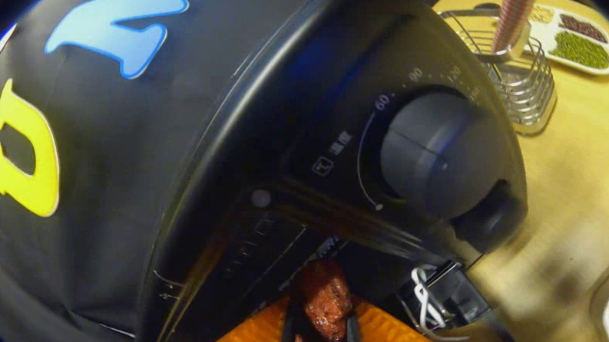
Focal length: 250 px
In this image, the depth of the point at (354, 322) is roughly 9 centimetres.
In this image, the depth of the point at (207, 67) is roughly 33 centimetres.
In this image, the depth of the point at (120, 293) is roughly 37 centimetres.
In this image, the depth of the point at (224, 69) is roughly 34 centimetres.
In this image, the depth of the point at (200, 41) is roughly 31 centimetres.
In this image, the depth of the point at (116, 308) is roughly 35 centimetres.
